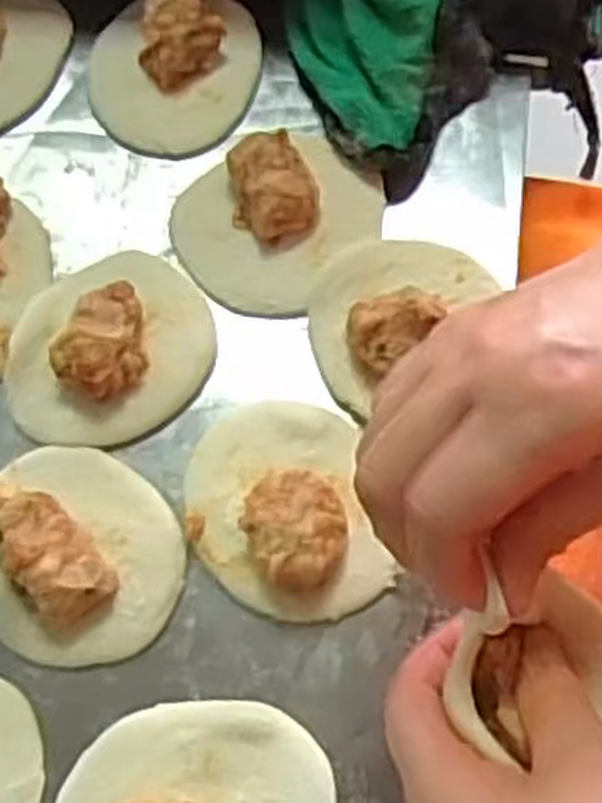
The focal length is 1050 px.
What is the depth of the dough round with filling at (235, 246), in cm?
47.4
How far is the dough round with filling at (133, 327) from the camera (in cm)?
45.0
